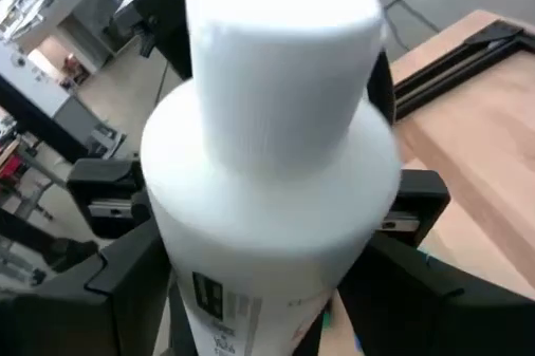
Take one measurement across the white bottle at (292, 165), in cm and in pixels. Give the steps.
Actual size ≈ 4.5 cm
Edge pixels: (143, 165), (399, 165)
Apparent size = 399 − 143 = 256 px
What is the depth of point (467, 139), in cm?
50.7
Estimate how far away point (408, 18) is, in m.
2.353
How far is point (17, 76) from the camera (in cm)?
373.4
